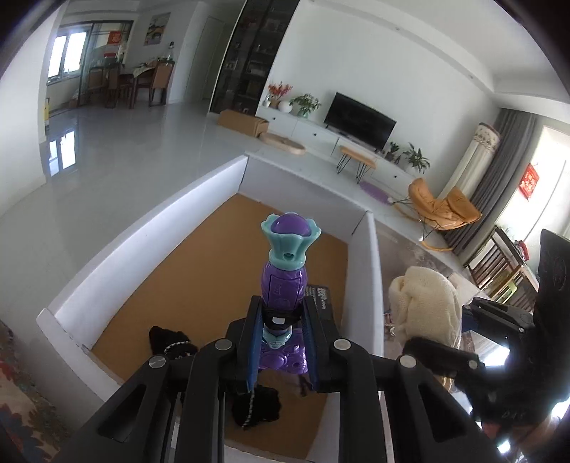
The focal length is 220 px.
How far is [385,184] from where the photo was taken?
2.649m

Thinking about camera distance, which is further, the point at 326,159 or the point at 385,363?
the point at 326,159

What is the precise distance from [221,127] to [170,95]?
1.655m

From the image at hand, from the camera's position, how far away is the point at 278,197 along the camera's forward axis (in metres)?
0.498

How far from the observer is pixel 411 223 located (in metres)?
2.160

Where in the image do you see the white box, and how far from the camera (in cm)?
[143,228], 23.8 cm

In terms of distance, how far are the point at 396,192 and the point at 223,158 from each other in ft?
7.402

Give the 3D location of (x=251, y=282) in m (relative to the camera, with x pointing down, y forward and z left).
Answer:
(0.056, 0.344, 0.044)

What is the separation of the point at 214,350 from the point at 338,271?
38.1cm

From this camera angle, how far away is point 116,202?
1.131 meters

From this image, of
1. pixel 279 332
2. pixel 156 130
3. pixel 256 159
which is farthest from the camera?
pixel 156 130

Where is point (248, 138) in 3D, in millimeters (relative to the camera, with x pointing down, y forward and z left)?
(-1392, 2556, 397)

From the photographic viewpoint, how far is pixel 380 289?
0.278 metres

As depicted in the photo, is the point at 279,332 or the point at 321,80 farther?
the point at 321,80

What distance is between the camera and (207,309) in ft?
0.939

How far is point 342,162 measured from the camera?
265.0 centimetres

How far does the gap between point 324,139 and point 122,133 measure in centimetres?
256.5

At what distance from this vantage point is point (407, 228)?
203.9 cm

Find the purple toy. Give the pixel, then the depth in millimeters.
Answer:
(285,271), 107 millimeters
